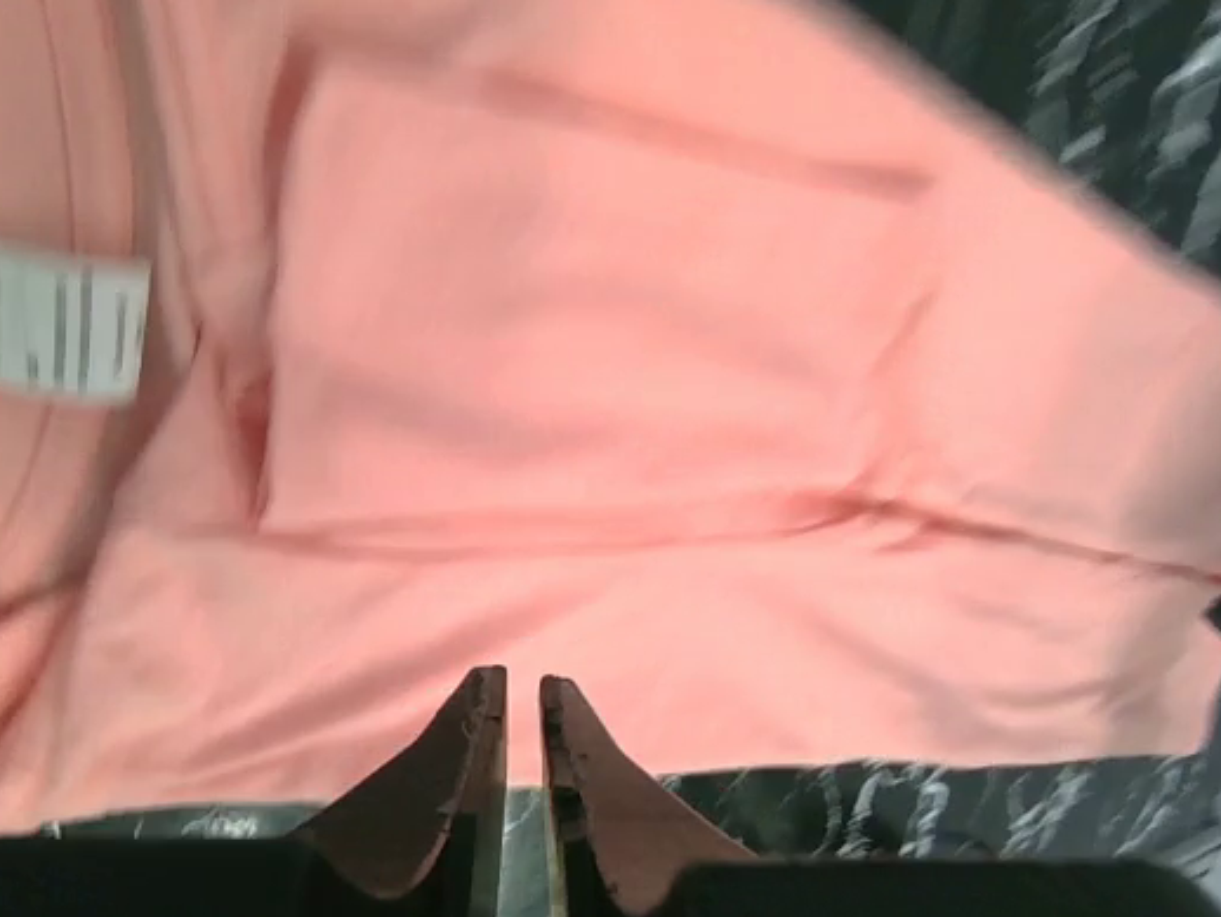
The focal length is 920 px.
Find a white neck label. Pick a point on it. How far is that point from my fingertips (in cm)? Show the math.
Where the fingertips would meet: pixel (522, 694), depth: about 14.9 cm
White neck label: pixel (41, 324), depth: about 17.4 cm
Ahead = object depth - fingertip depth = 17.4 - 14.9 = 2.5 cm
Right of the fingertips: about -9.2 cm
Down from the fingertips: about -6.7 cm
Total distance = sqrt(ahead^2 + right^2 + down^2) = sqrt(2.5^2 + (-9.2)^2 + (-6.7)^2) = 11.7 cm
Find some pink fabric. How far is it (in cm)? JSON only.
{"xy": [632, 347], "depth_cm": 23.2}
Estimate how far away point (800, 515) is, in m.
0.293
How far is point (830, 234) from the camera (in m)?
0.258
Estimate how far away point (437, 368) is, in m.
0.214
